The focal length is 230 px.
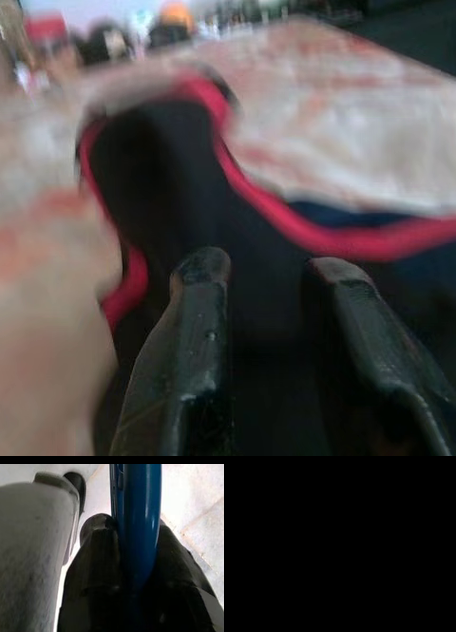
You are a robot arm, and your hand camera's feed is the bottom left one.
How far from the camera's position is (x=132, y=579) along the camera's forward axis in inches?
2.52

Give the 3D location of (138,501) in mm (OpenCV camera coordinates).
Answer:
(7, -12, 60)

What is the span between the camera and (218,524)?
62.5 centimetres

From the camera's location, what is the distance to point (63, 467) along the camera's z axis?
54.4cm

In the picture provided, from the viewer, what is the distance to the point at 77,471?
55.0cm

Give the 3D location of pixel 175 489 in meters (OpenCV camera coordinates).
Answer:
(0.161, -0.148, 0.591)

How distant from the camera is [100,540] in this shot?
0.071 m

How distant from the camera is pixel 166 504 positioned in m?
0.598

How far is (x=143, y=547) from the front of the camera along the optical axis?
6.1 centimetres

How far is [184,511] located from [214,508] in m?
0.078

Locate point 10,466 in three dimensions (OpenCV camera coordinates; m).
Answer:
(-0.246, -0.197, 0.534)

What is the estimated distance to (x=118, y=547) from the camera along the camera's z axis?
69mm

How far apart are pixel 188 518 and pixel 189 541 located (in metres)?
0.060

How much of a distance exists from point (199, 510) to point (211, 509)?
0.030 metres

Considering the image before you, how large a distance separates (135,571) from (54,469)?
0.540 metres

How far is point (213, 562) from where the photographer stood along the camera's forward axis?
65.1cm

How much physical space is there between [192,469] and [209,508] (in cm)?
11.0
